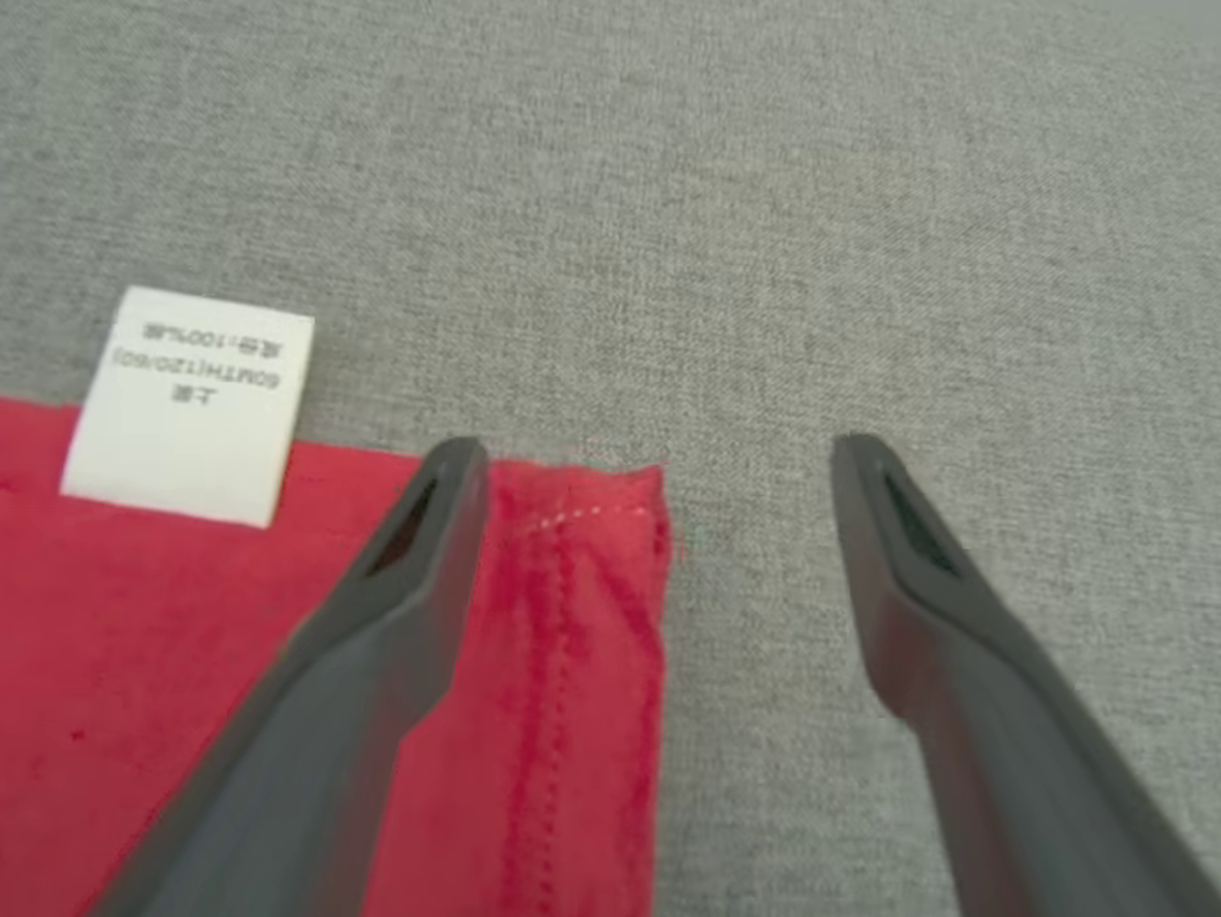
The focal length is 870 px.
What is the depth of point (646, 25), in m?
0.197
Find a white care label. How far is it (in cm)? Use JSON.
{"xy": [187, 402], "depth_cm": 12.2}
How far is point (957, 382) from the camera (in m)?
0.166
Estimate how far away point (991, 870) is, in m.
0.064
